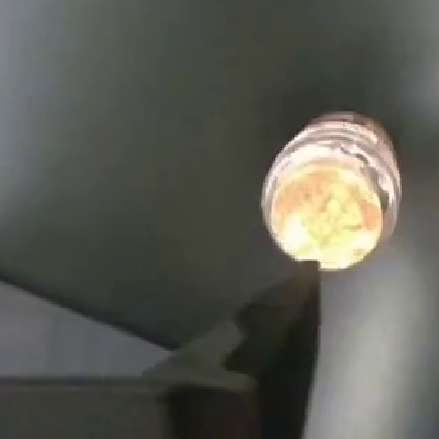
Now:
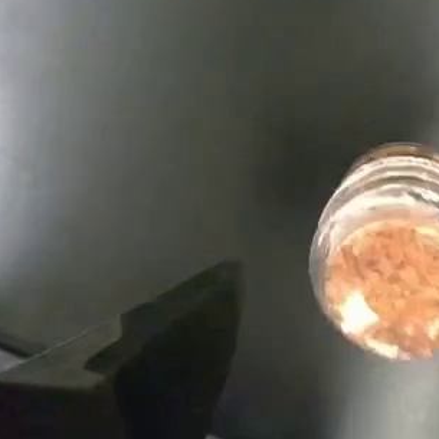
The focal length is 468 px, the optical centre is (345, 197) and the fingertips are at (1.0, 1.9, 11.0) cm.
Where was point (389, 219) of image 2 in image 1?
[322, 164]
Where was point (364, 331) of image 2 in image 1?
[300, 247]
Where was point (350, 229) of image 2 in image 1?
[293, 170]
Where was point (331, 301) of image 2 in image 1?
[276, 223]
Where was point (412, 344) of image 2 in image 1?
[333, 257]
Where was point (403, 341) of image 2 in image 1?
[327, 255]
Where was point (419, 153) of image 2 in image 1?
[354, 120]
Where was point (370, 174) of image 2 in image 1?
[312, 133]
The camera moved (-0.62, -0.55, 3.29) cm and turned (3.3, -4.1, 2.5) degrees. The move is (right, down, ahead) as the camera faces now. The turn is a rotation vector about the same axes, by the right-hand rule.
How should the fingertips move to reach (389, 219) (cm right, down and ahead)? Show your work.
Match in image 1: (322, 164)
Lens distortion: small
With the camera's turn undone = (322, 164) rotated by (-3.3, 4.1, -2.5) degrees = (355, 191)
Disparity in x = 355 − 389 = -34 px
Pixels from centre = 355 − 345 = 10 px
Depth = (focal length × move right − pixels from centre × move ahead) / disparity = (468 × (-0.62) − 10 × 3.29) / (-34) = (-290.16 − 32.9) / (-34) = -323.06 / (-34) = 9.5 cm
Right of the camera = (x − centre x) × depth / focal length = (389 − 345) × 9.5 / 468 = 0.9 cm
Down from the camera = (y − centre y) × depth / focal length = (219 − 197) × 9.5 / 468 = 0.4 cm
Offset = (right, down, depth) − fingertips = (0.9, 0.4, 9.5) − (1.0, 1.9, 11.0) = (-0.1, -1.5, -1.5) cm
Between the fingers? no
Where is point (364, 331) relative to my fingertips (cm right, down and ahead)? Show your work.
Match in image 1: (300, 247)
Lens distortion: small
With the camera's turn undone = (300, 247) rotated by (-3.3, 4.1, -2.5) degrees = (336, 275)
Disparity in y = 275 − 331 = -56 px
Pixels from centre = 275 − 197 = 78 px
Depth = (focal length × move down − pixels from centre × move ahead) / disparity = (468 × (-0.55) − 78 × 3.29) / (-56) = (-257.4 − 256.62) / (-56) = -514.02 / (-56) = 9.2 cm
Right of the camera = (x − centre x) × depth / focal length = (364 − 345) × 9.2 / 468 = 0.4 cm
Down from the camera = (y − centre y) × depth / focal length = (331 − 197) × 9.2 / 468 = 2.6 cm
Offset = (right, down, depth) − fingertips = (0.4, 2.6, 9.2) − (1.0, 1.9, 11.0) = (-0.6, 0.7, -1.8) cm
Between the fingers? yes
